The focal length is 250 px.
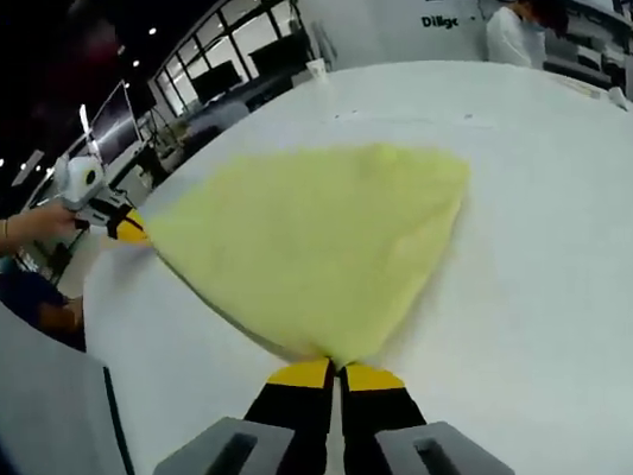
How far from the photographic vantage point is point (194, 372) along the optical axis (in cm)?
16.2

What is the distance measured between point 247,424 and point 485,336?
0.131 meters

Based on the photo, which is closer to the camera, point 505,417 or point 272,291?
point 505,417

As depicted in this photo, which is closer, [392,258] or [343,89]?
[392,258]

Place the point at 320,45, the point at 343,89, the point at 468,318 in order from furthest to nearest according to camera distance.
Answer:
the point at 320,45, the point at 343,89, the point at 468,318

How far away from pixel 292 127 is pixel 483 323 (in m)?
0.461

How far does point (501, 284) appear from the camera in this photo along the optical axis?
0.128 meters

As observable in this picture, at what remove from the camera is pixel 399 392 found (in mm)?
74

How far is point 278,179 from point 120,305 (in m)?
0.286

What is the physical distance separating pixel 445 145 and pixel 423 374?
24.8cm

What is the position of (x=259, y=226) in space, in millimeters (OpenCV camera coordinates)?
(-56, -11, 242)

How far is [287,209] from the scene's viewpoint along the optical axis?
0.243m

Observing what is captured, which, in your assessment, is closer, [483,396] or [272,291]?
[483,396]

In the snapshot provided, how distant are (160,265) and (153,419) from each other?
202 millimetres

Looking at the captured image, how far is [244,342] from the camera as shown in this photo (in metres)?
0.168

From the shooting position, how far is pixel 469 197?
0.615 feet

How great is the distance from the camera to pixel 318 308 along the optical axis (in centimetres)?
15.5

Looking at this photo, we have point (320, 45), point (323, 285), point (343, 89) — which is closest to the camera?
point (323, 285)

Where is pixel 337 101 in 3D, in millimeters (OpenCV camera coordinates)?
(45, -306, 506)

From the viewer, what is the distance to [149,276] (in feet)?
0.933

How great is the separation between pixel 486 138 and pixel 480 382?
0.898 ft

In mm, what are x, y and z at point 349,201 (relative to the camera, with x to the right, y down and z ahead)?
(29, -32, 216)

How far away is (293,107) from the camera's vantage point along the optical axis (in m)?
0.596
